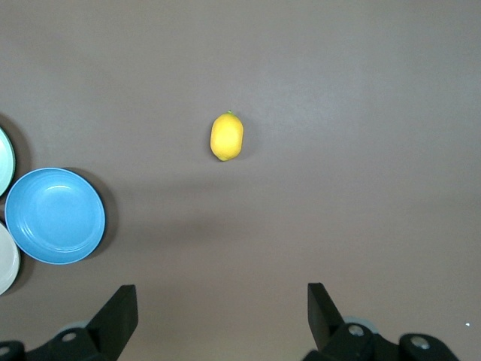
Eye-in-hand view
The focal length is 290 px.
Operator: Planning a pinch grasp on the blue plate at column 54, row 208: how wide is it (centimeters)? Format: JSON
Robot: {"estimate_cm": 19.2}
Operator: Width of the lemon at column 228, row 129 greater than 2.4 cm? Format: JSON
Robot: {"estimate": true}
